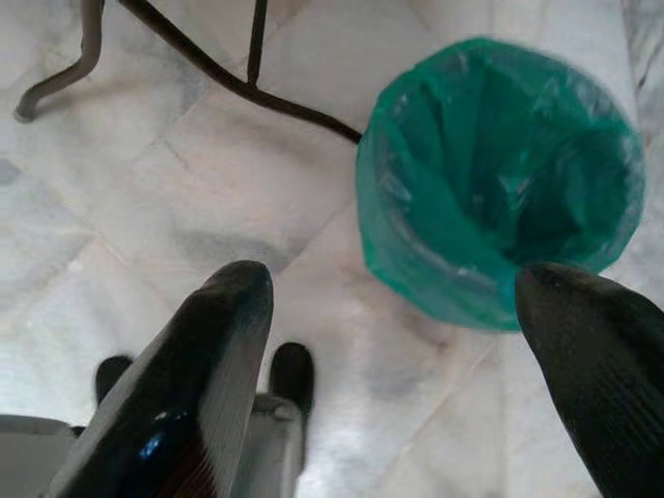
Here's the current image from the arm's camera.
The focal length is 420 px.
**Between the point at x=540, y=338 and the point at x=153, y=294, which is further from where the shot was taken?
[A] the point at x=540, y=338 [B] the point at x=153, y=294**
[B]

**what is distance of the point at x=107, y=261 to the camera
[A] 12.7 inches [B] 27.0 inches [C] 122.4 inches [D] 57.5 inches**
[B]

**Please determine whether the point at x=601, y=166 is closer to the camera than the point at x=301, y=216.
[A] Yes [B] No**
[A]

